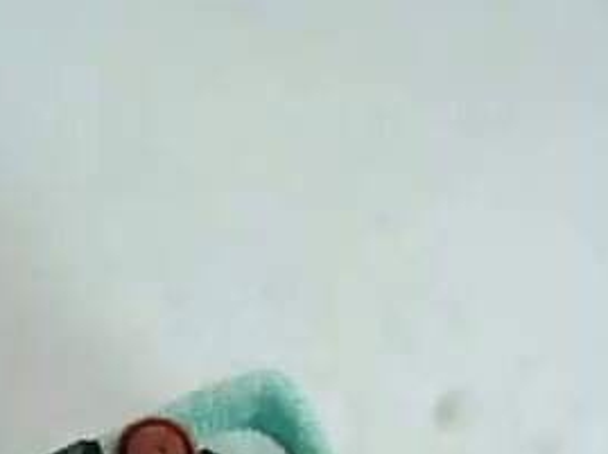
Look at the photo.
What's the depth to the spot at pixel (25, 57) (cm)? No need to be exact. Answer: Roughly 38 cm
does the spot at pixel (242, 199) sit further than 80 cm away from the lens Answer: Nope
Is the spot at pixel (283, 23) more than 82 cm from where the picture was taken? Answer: Nope
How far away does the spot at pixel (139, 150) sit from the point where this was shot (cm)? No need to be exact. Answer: Roughly 37 cm
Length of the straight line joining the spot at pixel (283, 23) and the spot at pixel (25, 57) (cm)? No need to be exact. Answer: Roughly 10 cm
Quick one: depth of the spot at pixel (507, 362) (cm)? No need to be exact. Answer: Roughly 36 cm
